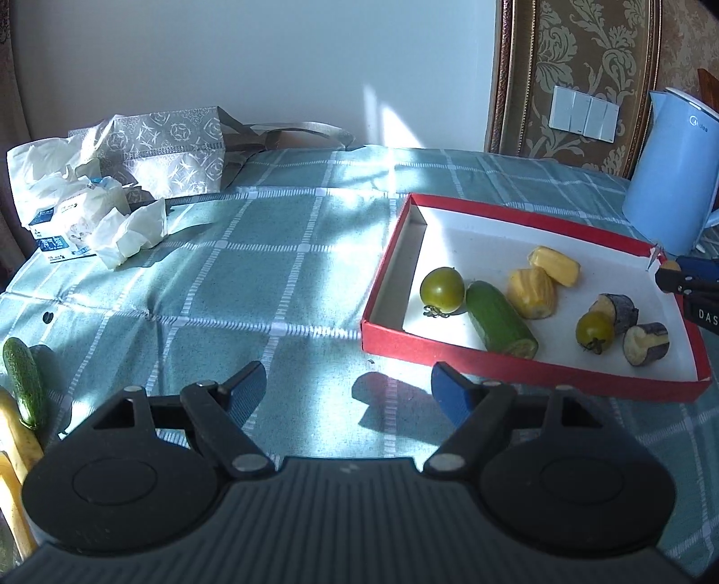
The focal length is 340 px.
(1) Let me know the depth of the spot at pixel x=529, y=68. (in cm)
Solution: 44.7 cm
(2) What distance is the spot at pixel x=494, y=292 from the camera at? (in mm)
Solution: 234 mm
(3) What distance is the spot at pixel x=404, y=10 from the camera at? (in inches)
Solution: 18.2 in
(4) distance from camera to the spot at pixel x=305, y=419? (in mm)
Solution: 203 mm
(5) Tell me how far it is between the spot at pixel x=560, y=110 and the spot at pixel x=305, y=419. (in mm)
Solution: 671 mm
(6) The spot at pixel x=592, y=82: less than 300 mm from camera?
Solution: No
